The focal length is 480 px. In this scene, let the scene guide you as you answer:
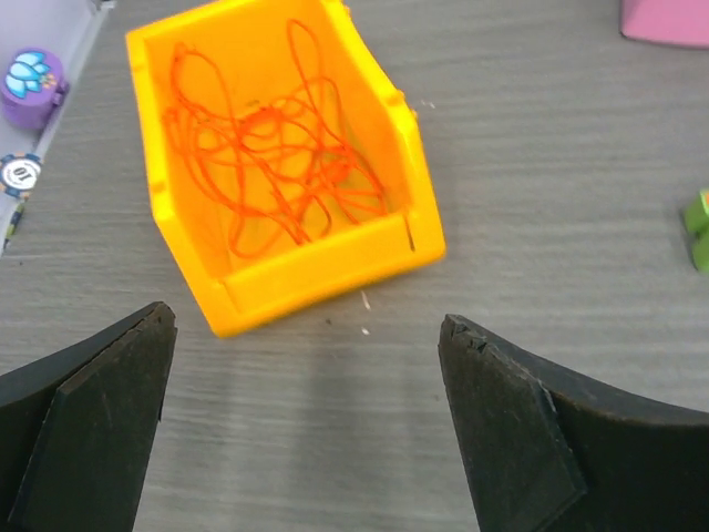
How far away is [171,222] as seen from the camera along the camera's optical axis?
20.3 centimetres

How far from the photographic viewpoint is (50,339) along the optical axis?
0.266 m

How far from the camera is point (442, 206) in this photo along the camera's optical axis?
28.1cm

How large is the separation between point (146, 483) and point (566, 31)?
14.95 inches

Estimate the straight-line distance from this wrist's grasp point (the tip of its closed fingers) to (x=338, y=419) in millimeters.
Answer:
98

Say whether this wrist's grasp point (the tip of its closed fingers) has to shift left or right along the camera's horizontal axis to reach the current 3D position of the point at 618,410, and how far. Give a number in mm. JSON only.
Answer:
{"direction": "right", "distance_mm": 56}

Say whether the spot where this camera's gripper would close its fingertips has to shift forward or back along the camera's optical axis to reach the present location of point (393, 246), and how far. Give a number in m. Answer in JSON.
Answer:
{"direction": "forward", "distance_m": 0.082}

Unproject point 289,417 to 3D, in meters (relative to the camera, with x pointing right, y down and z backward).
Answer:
(-0.032, 0.074, -0.232)

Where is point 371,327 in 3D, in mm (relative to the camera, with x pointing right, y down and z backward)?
(8, 32, -250)

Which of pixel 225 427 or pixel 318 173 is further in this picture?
pixel 318 173

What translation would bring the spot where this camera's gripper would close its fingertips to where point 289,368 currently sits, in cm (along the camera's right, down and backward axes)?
(-1.8, 3.4, -9.5)

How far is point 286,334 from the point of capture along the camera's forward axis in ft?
0.830

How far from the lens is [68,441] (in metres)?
0.081

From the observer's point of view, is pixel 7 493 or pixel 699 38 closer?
pixel 7 493

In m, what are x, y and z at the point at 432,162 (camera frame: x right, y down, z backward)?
(0.047, -0.063, -0.297)

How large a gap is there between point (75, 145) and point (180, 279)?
0.160m

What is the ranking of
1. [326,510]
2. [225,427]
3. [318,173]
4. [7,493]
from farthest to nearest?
[318,173]
[225,427]
[326,510]
[7,493]

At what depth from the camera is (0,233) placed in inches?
13.30

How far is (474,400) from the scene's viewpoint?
0.122m

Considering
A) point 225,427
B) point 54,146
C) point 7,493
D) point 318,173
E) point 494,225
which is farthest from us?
point 54,146

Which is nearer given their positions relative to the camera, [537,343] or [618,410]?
[618,410]

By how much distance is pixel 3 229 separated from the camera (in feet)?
1.101

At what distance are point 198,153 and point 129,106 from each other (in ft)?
0.345

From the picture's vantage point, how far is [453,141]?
0.303m

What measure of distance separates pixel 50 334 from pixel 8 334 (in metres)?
0.030

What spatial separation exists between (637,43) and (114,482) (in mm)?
378

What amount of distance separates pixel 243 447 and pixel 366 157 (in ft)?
0.568
